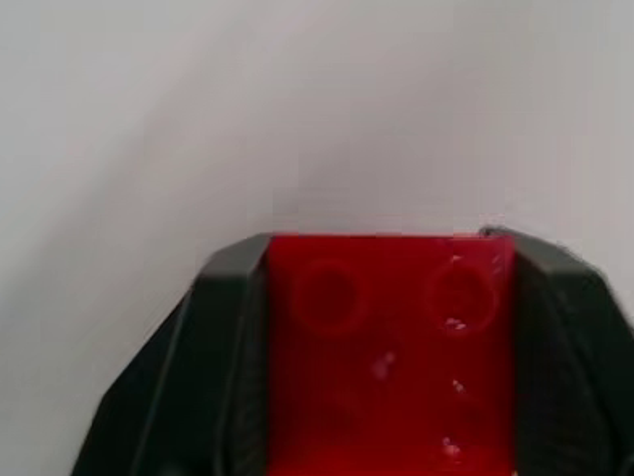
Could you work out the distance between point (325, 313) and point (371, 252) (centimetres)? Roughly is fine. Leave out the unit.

1

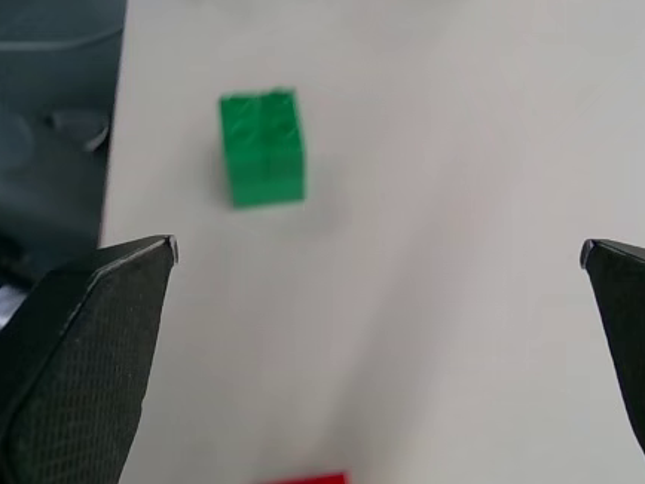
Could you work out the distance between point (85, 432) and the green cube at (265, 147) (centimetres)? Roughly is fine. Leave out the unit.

15

